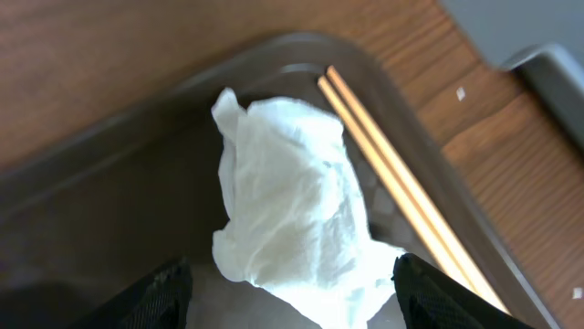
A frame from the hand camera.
Operator: hey which is further back, the point at <323, 220> or the point at <470, 287>
Robot: point at <470, 287>
Operator: The point at <513, 85> is it farther from camera than the point at <155, 141>? (yes/no)
Robot: yes
Operator: How far into the scene is the point at <425, 288>, counting from the camera (centimetres)? Round it. Digits only.
Robot: 8
Operator: is the point at <26, 153> closer than 40cm to the camera
(yes/no)
Robot: yes
Operator: What is the depth value of the point at <338, 57> (centimetres)? Round it. Digits only.
Robot: 17
Operator: How much distance lies between the point at <338, 57> and the point at <323, 220>, point to point (centimetres)? Round it. Digits only.
Robot: 10
Operator: Find the real distance, not the image one, between the point at <155, 141> and the point at <470, 287>. Measure in centimetres. Round it. Digits only.
Robot: 18
